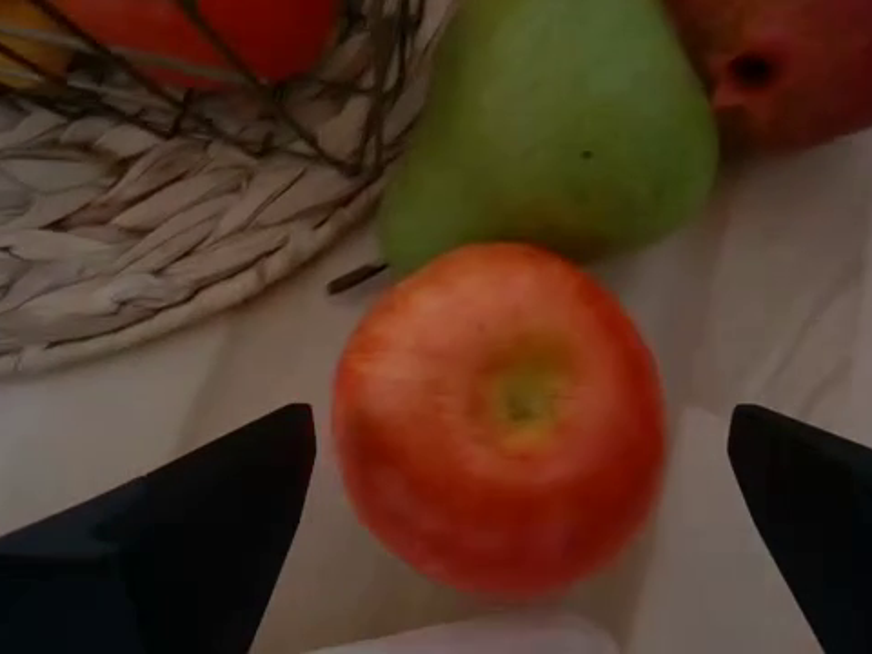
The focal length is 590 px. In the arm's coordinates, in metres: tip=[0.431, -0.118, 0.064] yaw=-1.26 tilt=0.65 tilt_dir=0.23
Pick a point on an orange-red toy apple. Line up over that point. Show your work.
Orange-red toy apple: pixel (502, 416)
Where the gripper would land: (532, 434)
Error right in the picture ≈ -0.006 m
Error up in the picture ≈ 0.003 m
Picture right, in the arm's axes = (cos(yaw), sin(yaw)) = (cos(-1.26), sin(-1.26)) = (0.306, -0.952)
Picture up, in the arm's axes = (-sin(yaw), cos(yaw)) = (0.952, 0.306)
Move = error right × picture right + error up × picture up = -0.006 × (0.306, -0.952) + 0.003 × (0.952, 0.306) = (0.001, 0.007) m
New position = tip + move = (0.431, -0.118) + (0.001, 0.007) = (0.432, -0.111) m
Length of the move = √(0.001² + 0.007²) = 0.007 m
Lined up to begin with (within 0.02 m)? 0.007 < 0.02, so yes
